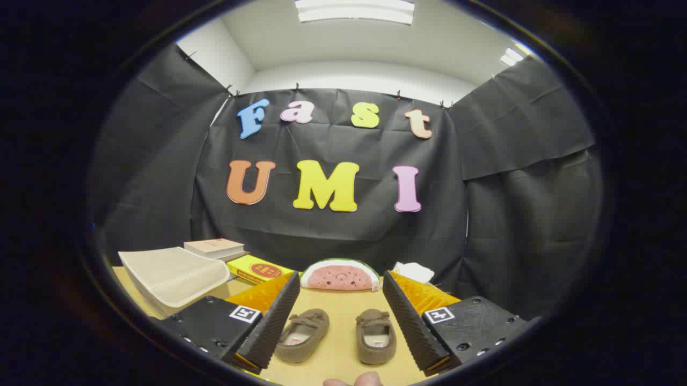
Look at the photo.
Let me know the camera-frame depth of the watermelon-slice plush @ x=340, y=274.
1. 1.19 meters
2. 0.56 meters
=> 2
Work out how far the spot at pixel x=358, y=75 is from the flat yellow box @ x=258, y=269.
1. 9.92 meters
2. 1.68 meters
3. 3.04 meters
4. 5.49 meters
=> 2
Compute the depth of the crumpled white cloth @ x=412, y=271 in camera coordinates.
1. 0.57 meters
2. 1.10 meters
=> 1
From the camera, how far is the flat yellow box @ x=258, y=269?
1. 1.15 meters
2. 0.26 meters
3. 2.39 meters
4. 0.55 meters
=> 4
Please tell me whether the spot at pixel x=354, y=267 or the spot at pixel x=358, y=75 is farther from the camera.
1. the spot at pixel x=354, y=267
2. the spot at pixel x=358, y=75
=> 2
